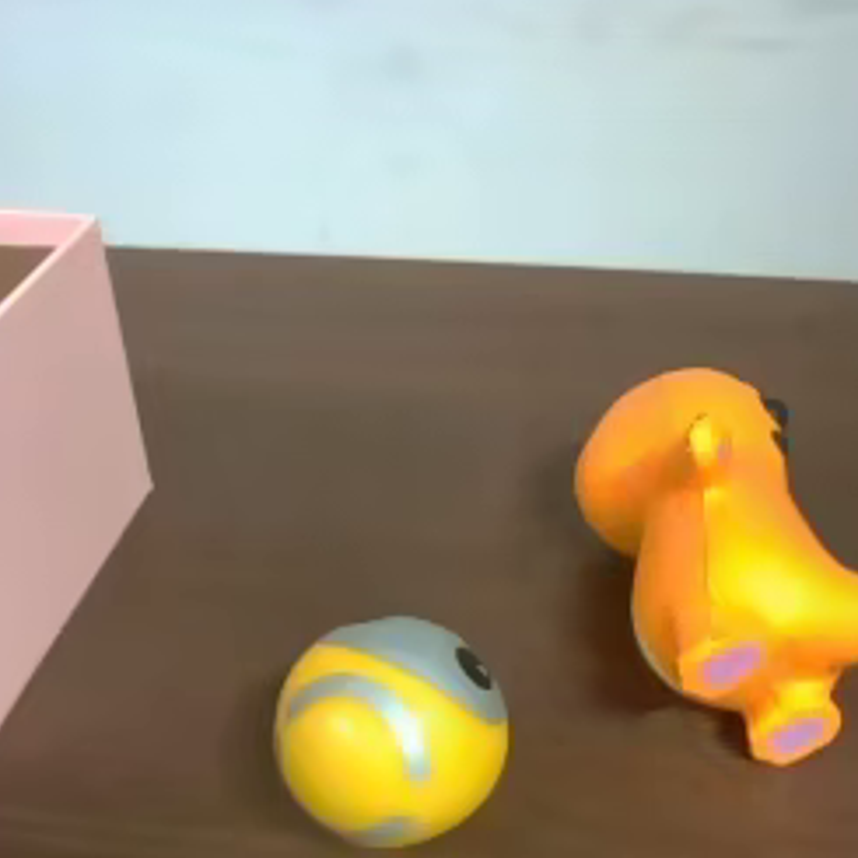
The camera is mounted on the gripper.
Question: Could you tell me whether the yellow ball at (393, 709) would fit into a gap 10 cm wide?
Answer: Yes

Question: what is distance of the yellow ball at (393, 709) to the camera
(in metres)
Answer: 0.262 m, roughly.

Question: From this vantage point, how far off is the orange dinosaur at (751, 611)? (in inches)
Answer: Estimated at 11.5 in.

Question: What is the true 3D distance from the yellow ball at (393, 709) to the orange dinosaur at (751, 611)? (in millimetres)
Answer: It's about 96 mm.

